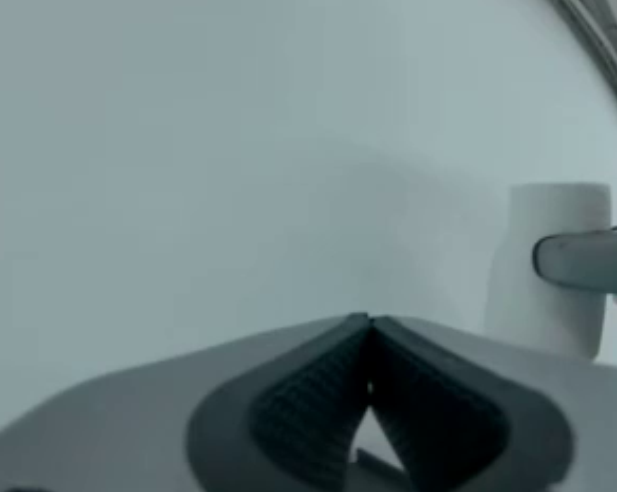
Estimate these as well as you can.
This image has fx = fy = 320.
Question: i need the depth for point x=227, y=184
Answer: around 23.1 centimeters

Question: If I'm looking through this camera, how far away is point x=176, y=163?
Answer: around 21.5 centimeters

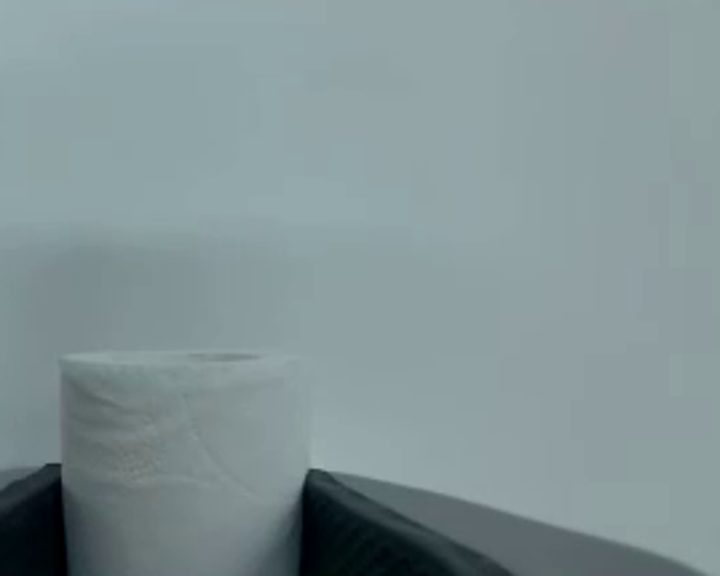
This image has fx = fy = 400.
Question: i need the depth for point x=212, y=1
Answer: around 30.3 centimeters

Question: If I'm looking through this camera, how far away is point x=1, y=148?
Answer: around 22.8 centimeters

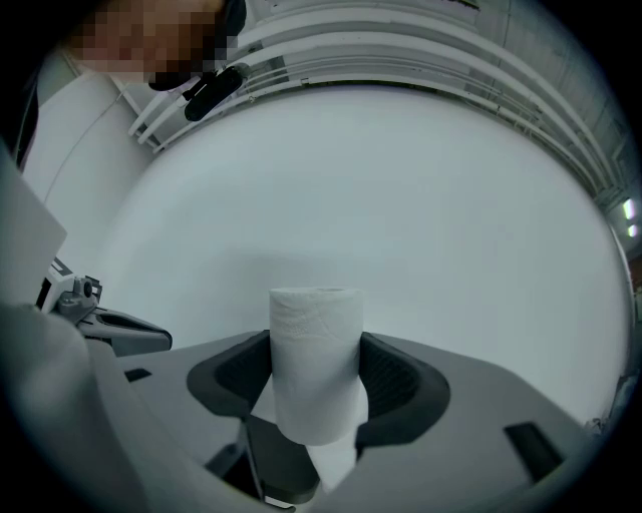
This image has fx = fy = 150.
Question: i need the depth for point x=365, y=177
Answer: around 30.6 centimeters

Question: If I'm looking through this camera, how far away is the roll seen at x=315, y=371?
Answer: around 7.8 centimeters

